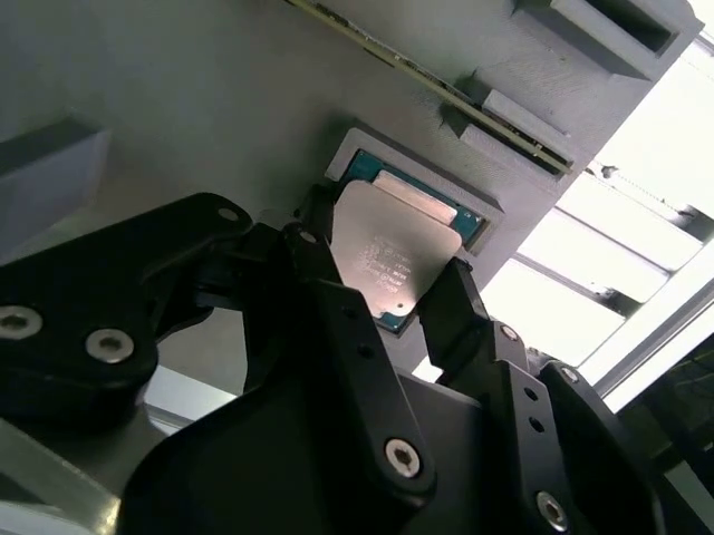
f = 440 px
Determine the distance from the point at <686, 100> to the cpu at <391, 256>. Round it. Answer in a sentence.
The actual distance between the point at <686, 100> and the cpu at <391, 256> is close to 0.11 meters.
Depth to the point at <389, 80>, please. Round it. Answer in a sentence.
The point at <389, 80> sits 0.13 meters from the camera.
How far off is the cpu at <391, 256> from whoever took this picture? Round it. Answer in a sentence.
The depth of the cpu at <391, 256> is 0.14 meters.
